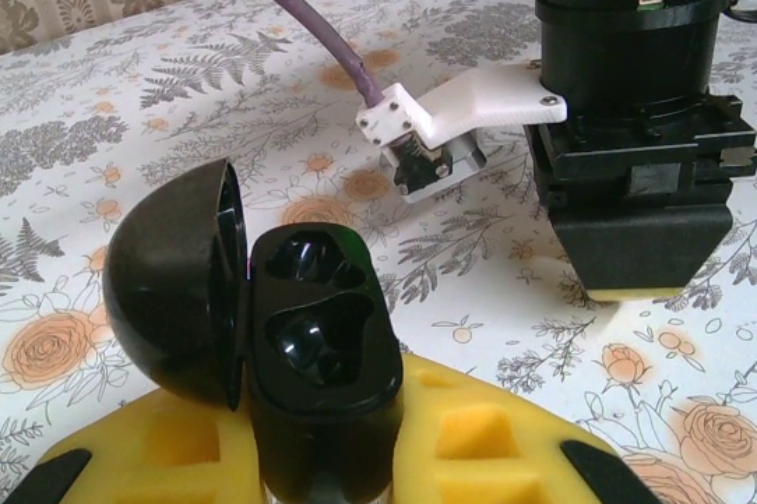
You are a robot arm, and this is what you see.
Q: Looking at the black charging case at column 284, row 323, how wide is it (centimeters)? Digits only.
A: 4.7
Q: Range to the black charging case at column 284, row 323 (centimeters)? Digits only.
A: 7.9
